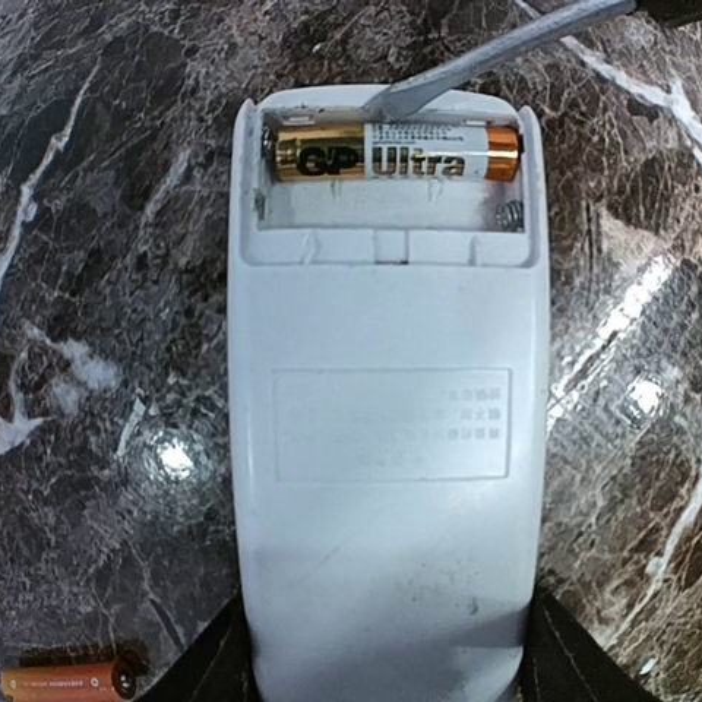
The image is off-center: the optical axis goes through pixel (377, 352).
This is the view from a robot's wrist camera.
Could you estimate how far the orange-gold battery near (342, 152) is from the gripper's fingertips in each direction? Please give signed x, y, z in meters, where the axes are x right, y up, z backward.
(-0.008, 0.088, 0.012)
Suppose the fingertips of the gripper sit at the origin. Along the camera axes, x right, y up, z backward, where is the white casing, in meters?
(-0.001, 0.050, 0.015)
